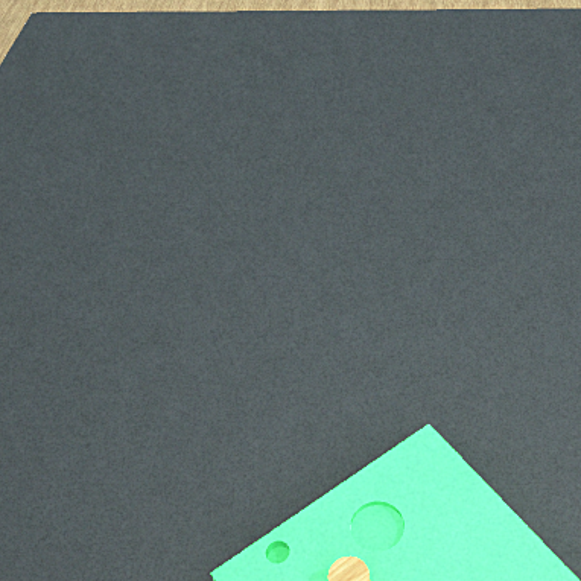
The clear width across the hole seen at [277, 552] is 1.4 centimetres.
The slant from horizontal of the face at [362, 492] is 0 degrees.
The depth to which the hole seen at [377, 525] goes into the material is 0.5 centimetres.
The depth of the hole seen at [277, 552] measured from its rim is 0.8 centimetres.
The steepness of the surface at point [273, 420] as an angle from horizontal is 0 degrees.
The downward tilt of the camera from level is 47 degrees.
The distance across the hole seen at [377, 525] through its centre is 3.3 centimetres.
